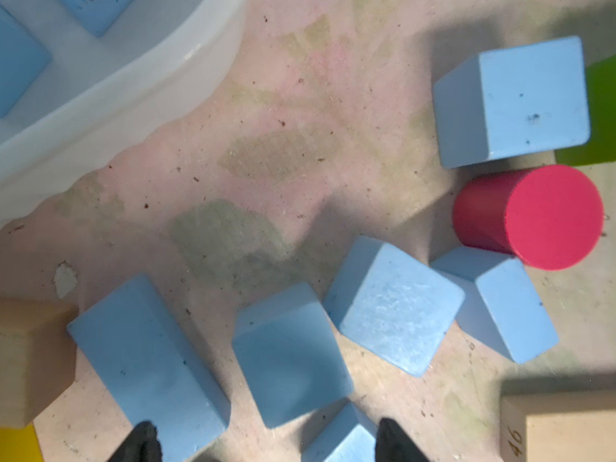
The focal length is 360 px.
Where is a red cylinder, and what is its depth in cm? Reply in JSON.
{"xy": [536, 215], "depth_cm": 10.6}
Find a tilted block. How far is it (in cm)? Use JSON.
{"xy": [288, 354], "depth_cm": 11.2}
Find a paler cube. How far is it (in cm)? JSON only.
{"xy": [393, 308], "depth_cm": 10.9}
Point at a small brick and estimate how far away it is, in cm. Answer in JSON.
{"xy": [498, 304], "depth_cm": 10.8}
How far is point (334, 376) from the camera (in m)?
0.11
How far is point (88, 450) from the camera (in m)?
0.14
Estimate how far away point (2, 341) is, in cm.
10.9
